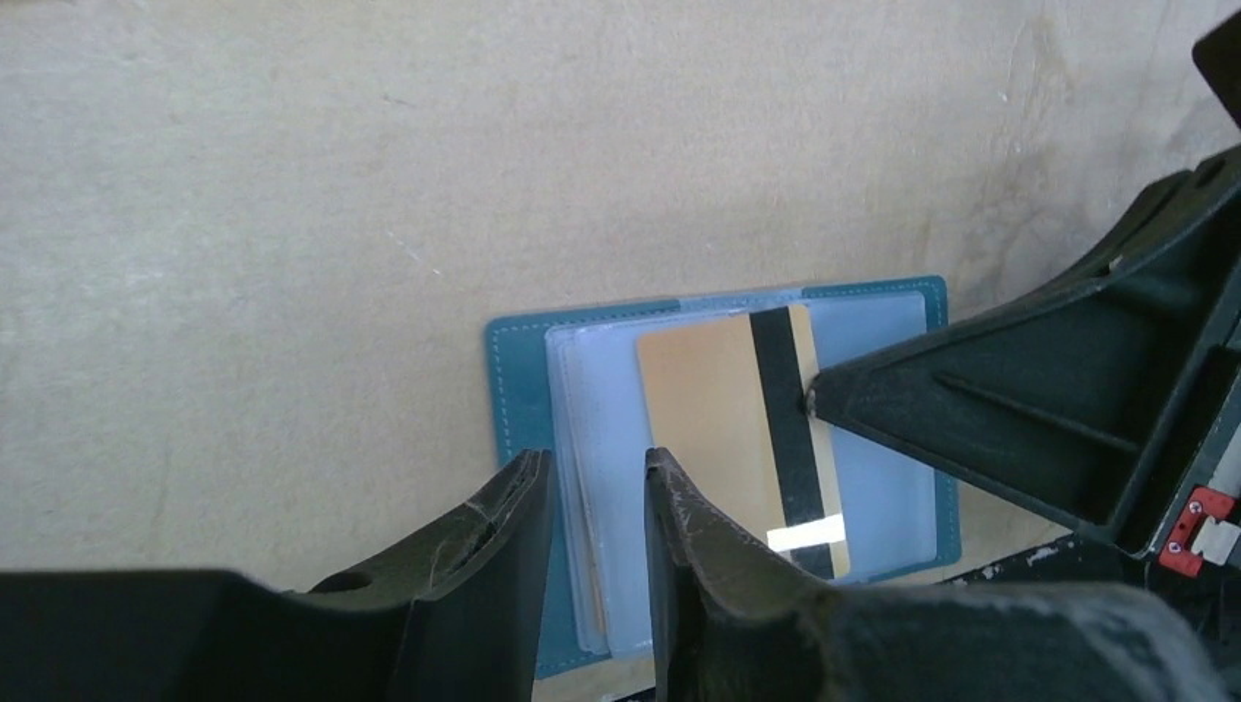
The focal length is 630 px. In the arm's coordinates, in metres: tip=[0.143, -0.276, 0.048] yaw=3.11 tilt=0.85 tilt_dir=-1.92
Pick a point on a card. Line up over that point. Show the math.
Card: pixel (730, 369)
Spot straight below the gripper: (564, 440)
Error right in the image ~ 0.052 m
Error up in the image ~ 0.020 m
Image right, in the arm's axes = (cos(yaw), sin(yaw)) = (cos(3.11), sin(3.11)) = (-1.000, 0.032)
Image up, in the arm's axes = (-sin(yaw), cos(yaw)) = (-0.032, -1.000)
Move = error right * image right + error up * image up = 0.052 * (-1.000, 0.032) + 0.020 * (-0.032, -1.000) = (-0.053, -0.018) m
Target = tip + move = (0.143, -0.276) + (-0.053, -0.018) = (0.090, -0.294) m
Length of the move = sqrt((-0.053)**2 + (-0.018)**2) = 0.056 m
Lined up before moving (within 0.02 m)? 0.056 >= 0.02, so no
